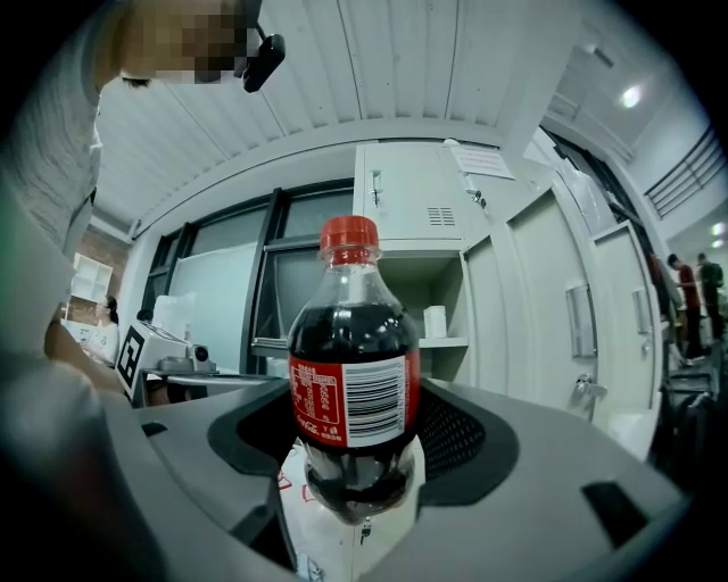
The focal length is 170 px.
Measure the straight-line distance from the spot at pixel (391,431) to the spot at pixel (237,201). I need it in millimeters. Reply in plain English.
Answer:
The actual distance between the spot at pixel (391,431) and the spot at pixel (237,201) is close to 2349 mm.
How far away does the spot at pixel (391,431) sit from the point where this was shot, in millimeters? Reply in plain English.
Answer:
The spot at pixel (391,431) has a depth from the camera of 67 mm.
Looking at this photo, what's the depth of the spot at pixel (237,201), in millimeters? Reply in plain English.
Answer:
As far as I can tell, the spot at pixel (237,201) is 1569 mm from the camera.
